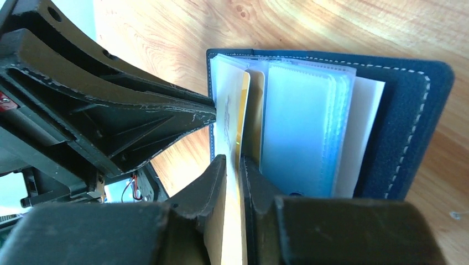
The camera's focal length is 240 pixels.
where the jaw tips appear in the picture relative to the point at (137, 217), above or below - above
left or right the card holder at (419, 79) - right
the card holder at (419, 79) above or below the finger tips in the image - above
